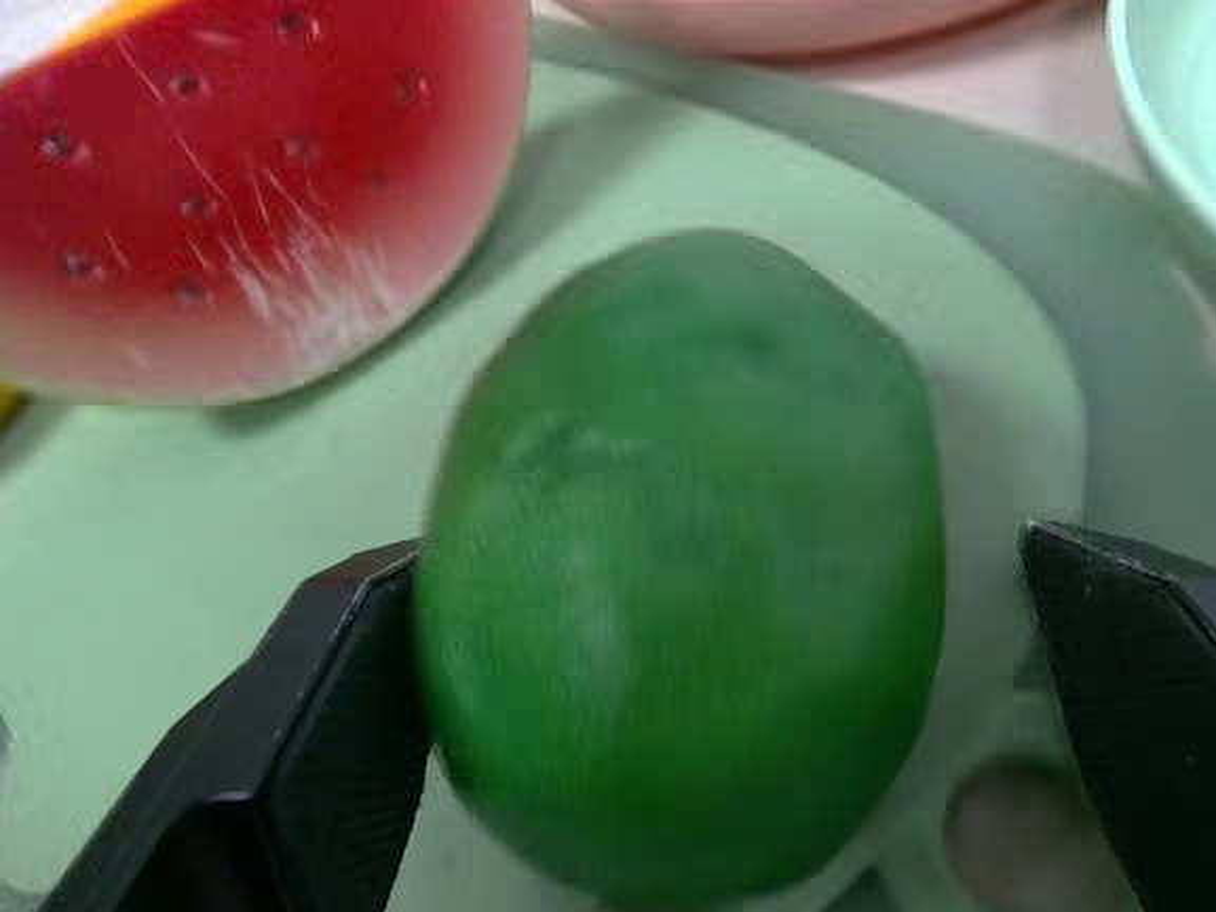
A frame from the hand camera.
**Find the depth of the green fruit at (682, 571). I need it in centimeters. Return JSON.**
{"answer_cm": 7.0}

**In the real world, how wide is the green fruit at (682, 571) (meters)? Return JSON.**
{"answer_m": 0.052}

